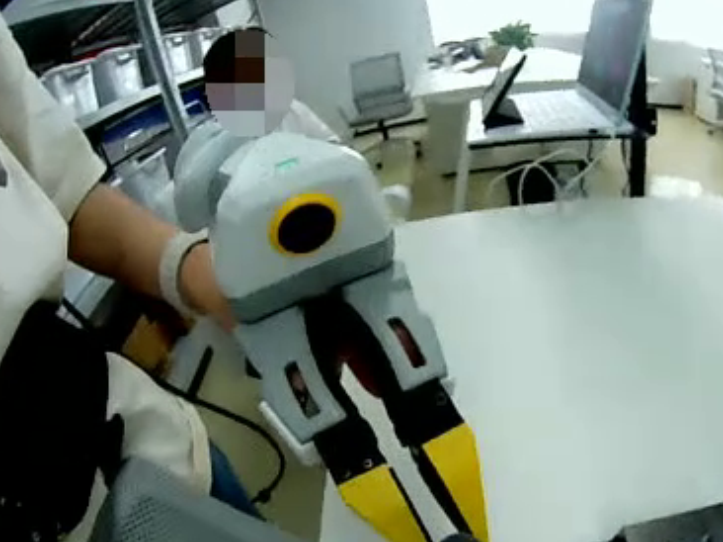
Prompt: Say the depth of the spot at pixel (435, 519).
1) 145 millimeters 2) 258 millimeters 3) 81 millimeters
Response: 2

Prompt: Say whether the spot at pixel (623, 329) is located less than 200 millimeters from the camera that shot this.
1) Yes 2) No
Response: 2

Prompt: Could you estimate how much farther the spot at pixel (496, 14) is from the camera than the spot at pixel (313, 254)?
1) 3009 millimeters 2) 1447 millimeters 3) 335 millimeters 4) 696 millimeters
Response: 1

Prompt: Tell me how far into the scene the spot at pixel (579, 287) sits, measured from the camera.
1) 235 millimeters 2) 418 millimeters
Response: 2

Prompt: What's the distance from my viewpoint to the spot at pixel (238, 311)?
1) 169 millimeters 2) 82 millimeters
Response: 1

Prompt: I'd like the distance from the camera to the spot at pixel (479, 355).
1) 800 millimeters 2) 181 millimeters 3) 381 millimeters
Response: 3

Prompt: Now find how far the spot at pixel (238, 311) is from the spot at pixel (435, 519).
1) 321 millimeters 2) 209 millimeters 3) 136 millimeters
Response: 2

